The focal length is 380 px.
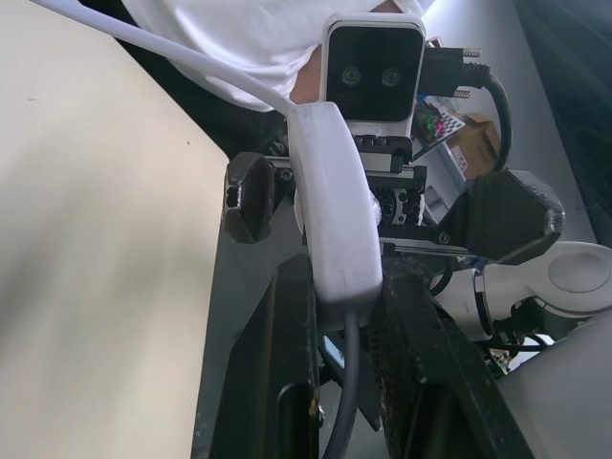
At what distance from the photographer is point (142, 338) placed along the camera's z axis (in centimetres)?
26.5

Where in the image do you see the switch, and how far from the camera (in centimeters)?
[330, 206], 8.2 centimeters

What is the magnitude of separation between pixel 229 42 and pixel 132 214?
1.146 ft

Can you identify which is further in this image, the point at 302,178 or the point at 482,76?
the point at 482,76

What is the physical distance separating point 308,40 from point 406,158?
1.615ft

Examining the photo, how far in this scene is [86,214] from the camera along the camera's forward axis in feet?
0.920

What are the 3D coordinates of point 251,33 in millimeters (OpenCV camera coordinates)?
(-79, -290, 550)

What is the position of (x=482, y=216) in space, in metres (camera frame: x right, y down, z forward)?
(0.067, -0.005, 0.143)

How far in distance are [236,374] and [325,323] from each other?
0.024 metres

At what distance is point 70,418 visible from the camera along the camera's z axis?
0.201 metres

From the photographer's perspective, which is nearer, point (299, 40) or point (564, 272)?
point (564, 272)

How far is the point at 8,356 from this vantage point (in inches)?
7.55

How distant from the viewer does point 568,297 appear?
276mm

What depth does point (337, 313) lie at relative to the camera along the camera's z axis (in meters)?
0.078

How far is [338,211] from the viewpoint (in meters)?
0.081

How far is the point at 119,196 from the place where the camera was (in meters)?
0.321

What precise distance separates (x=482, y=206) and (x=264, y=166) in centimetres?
8.4

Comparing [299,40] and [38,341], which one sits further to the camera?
[299,40]
